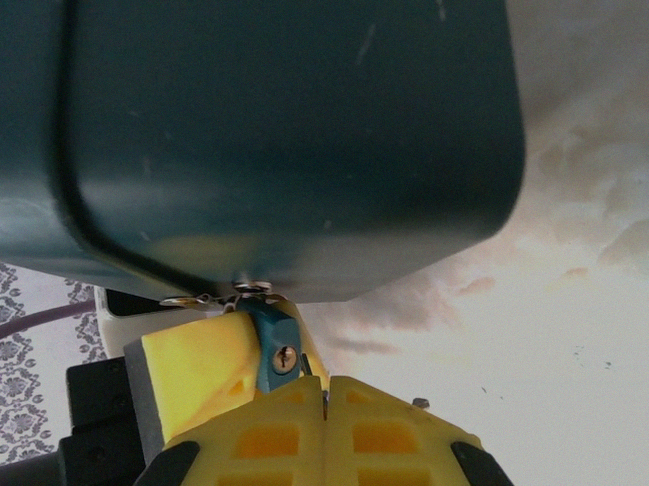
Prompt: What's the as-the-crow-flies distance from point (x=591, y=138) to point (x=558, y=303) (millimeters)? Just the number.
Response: 55

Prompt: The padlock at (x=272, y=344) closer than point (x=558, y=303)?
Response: Yes.

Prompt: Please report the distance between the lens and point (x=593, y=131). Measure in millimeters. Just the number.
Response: 116

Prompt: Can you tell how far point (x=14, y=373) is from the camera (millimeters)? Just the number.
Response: 638

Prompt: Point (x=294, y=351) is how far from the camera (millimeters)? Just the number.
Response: 118

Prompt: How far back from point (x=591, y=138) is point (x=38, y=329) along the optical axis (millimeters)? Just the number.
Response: 542

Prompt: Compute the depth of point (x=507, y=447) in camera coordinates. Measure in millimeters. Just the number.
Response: 171

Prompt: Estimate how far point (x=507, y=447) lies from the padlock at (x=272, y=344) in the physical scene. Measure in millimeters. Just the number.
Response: 126

